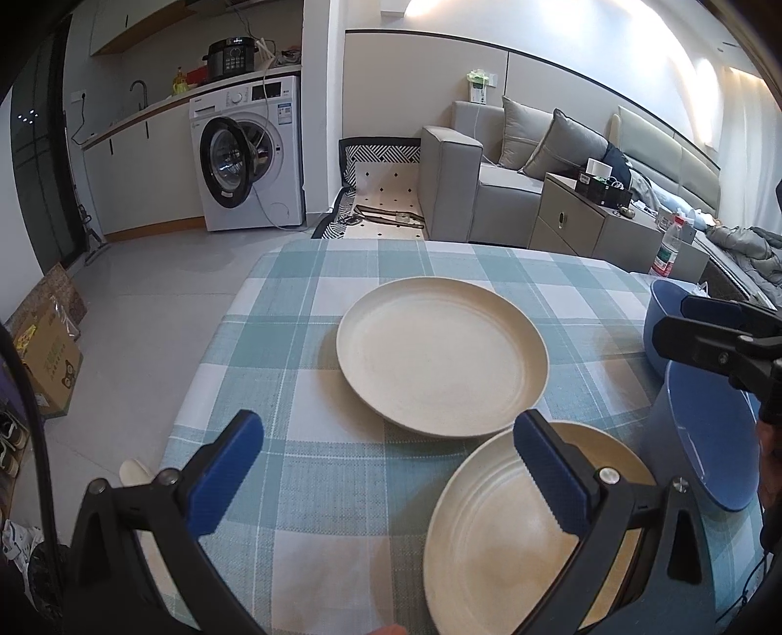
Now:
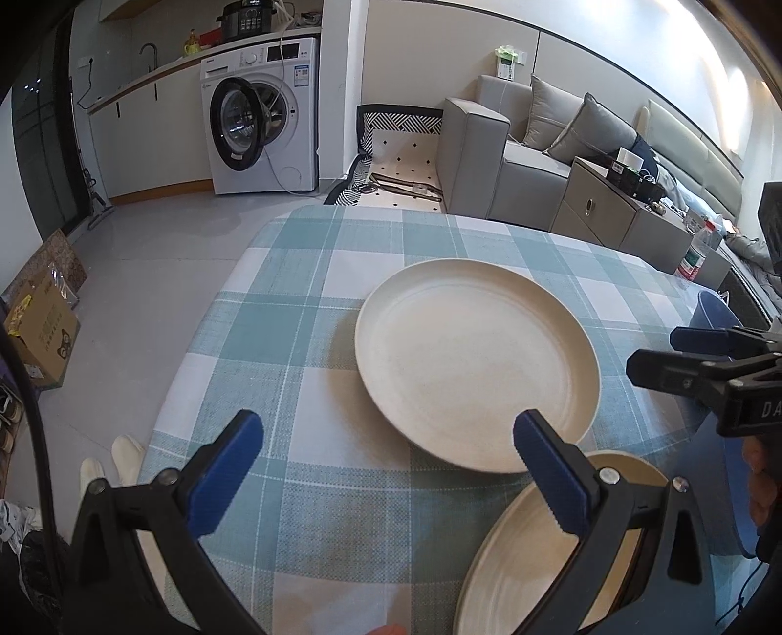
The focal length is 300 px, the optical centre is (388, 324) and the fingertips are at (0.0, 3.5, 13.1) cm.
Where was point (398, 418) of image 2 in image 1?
[375, 403]
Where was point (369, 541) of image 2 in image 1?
[353, 500]
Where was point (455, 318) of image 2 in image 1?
[420, 324]
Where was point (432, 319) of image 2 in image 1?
[400, 326]
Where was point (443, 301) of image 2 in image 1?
[409, 312]
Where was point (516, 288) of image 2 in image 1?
[475, 297]
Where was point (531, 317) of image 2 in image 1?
[488, 320]
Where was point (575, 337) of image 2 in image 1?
[528, 335]
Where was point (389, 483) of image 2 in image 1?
[367, 453]
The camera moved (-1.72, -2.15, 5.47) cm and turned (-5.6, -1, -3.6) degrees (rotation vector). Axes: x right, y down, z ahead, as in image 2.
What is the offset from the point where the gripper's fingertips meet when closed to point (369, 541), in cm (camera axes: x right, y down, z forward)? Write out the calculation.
Match in image 1: (353, 500)
Lens distortion: too large to triangulate
Depth by eye ~ 13.6 cm
Right of the camera ~ -1.0 cm
Down from the camera ~ 12.2 cm
From the fingertips = (right, down, depth) - fingertips = (-1.0, 12.2, 13.6) - (0.0, 3.5, 13.1) = (-1.0, 8.7, 0.5) cm
Would closing now pinch that exact spot? no
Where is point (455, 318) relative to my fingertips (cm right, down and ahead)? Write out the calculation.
Match in image 1: (420, 324)
Lens distortion: small
Without the rotation = (420, 324) rotated by (5.6, 1, 3.6) degrees = (426, 297)
Shift in x = 426 - 455 = -29 px
Pixels from centre = 426 - 388 = 38 px
Depth = (focal length * move right - pixels from centre * move ahead) / shift = (300 * (-1.72) - 38 * 5.47) / (-29) = (-516 - 207.86) / (-29) = -723.86 / (-29) = 25.0 cm
Right of the camera = (x - centre x) * depth / focal length = (455 - 388) * 25.0 / 300 = 5.6 cm
Down from the camera = (y - centre y) * depth / focal length = (318 - 324) * 25.0 / 300 = -0.5 cm
From the fingertips = (right, down, depth) - fingertips = (5.6, -0.5, 25.0) - (0.0, 3.5, 13.1) = (5.6, -4.0, 11.9) cm
Would closing now pinch that exact spot? no
